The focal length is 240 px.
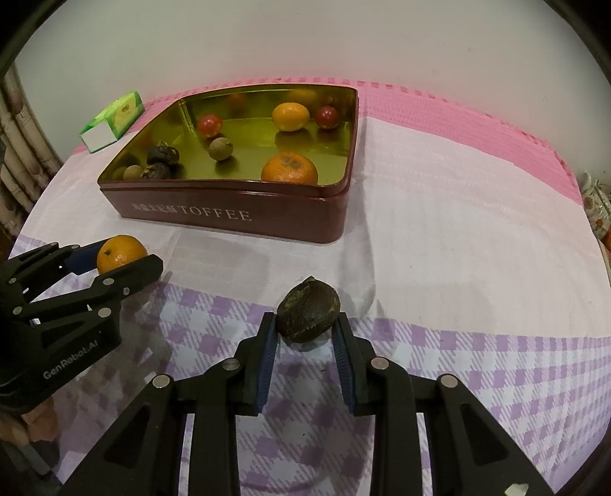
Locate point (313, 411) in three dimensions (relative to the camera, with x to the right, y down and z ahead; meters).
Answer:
(0.005, 0.084, 0.110)

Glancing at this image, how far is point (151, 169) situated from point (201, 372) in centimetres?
18.8

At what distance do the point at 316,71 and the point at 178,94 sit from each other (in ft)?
0.994

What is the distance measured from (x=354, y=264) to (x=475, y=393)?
12.3 centimetres

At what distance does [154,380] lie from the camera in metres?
0.062

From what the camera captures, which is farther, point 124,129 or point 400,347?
point 124,129

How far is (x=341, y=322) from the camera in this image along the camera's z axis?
0.350 ft

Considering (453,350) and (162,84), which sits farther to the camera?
(162,84)

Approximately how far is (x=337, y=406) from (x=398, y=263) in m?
0.100

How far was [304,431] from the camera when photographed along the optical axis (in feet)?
0.341

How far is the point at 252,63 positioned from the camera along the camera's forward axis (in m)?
0.319

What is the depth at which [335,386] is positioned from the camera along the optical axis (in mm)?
116

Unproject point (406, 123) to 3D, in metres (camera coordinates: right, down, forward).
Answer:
(0.133, -0.176, 0.249)

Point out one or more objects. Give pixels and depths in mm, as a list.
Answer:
- dark wrinkled fruit [307,315]: 106 mm

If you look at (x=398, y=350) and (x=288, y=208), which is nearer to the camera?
(x=398, y=350)

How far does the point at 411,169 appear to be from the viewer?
19.9 centimetres

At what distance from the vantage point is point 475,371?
0.361ft

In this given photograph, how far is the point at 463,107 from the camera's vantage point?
28.5 cm
